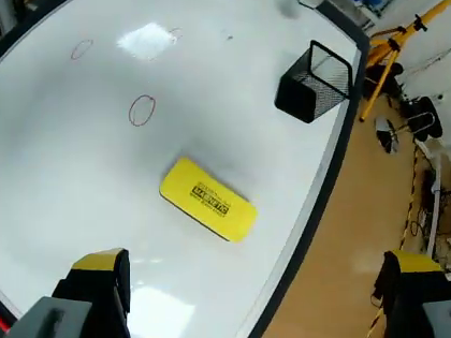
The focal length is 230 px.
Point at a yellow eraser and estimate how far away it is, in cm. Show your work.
Position in the image: (188, 186)
Opposite edges: (168, 172), (248, 230)
Size in the image = √((248 - 168)² + (230 - 172)²) = 99 px
Actual size ≈ 11.0 cm
Distance = focal length × actual size / size in the image = 230 × 11.0 / 99 = 25.6 cm
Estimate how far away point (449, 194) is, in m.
2.121
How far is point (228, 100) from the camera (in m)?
0.316
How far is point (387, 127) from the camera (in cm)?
181.0
